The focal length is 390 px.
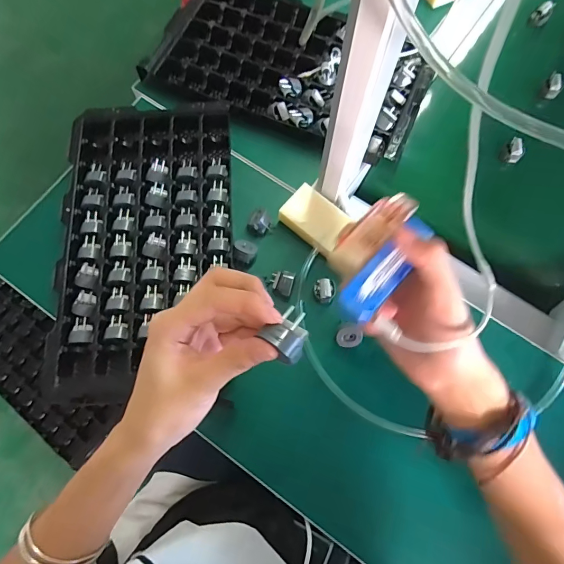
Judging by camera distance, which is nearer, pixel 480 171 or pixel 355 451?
pixel 355 451

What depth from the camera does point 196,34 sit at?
57.2cm

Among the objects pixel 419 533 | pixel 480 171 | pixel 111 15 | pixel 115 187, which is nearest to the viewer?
pixel 419 533

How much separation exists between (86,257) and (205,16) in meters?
0.401

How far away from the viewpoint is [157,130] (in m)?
0.519

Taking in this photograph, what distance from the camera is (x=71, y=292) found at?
0.440m

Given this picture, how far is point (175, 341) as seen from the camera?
0.772 ft

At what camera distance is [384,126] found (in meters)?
0.492

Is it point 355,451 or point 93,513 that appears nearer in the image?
point 93,513

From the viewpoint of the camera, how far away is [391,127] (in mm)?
488

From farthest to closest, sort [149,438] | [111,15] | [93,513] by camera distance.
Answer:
[111,15]
[93,513]
[149,438]

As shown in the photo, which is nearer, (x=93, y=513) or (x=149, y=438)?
(x=149, y=438)

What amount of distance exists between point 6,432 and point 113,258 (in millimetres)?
1082

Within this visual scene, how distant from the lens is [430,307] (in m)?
0.246

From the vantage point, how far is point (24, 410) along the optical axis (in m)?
0.682

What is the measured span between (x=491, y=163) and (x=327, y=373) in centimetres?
37.6

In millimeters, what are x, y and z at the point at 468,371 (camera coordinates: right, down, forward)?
(125, 60, 262)

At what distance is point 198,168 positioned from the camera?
1.594 feet

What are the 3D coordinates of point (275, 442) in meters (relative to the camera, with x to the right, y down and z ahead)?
(-0.007, 0.176, 0.429)

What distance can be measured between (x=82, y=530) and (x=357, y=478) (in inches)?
10.75

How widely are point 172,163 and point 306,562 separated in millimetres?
456

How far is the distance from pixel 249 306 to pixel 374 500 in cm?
31.1

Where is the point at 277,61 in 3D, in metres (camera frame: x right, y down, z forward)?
(-0.006, -0.307, 0.543)
